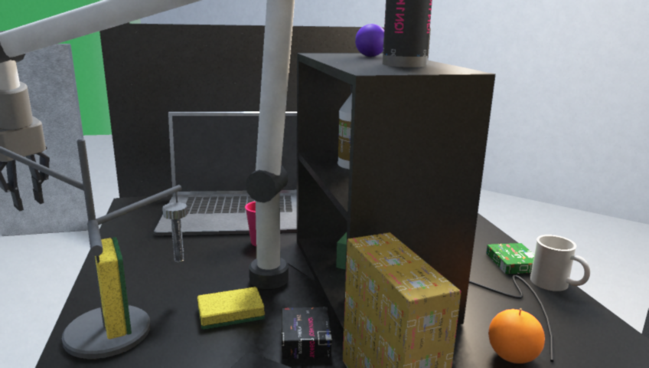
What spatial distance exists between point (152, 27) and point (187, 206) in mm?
499

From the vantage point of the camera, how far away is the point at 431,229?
2.424 ft

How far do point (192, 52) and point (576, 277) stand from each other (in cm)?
219.0

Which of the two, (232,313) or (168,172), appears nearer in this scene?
(232,313)

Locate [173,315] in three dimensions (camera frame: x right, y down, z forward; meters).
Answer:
(-0.248, 0.215, 0.824)

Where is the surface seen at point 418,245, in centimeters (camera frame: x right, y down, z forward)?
(13.8, 9.1, 74.2)

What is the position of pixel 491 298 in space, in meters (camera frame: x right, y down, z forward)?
(0.297, 0.203, 0.893)

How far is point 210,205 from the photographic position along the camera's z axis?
4.082 ft

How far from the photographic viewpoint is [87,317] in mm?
789

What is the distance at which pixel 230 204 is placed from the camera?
1259 mm

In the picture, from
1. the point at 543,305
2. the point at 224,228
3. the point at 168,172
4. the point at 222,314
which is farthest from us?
the point at 168,172

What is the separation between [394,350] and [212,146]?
869 millimetres

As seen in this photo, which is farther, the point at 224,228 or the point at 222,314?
the point at 224,228

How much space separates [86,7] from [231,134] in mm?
531

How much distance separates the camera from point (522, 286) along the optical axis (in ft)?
3.070

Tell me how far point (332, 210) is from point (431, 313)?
54.8 centimetres

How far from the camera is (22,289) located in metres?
2.345

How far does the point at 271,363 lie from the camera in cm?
70.6

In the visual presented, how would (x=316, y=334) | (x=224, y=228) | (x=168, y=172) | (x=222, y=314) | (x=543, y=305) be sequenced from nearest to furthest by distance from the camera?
(x=316, y=334), (x=222, y=314), (x=543, y=305), (x=224, y=228), (x=168, y=172)

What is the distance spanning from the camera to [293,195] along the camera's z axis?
1.326 metres

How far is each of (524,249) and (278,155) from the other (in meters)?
0.554

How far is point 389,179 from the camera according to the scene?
0.694 metres

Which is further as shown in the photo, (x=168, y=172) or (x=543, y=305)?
(x=168, y=172)
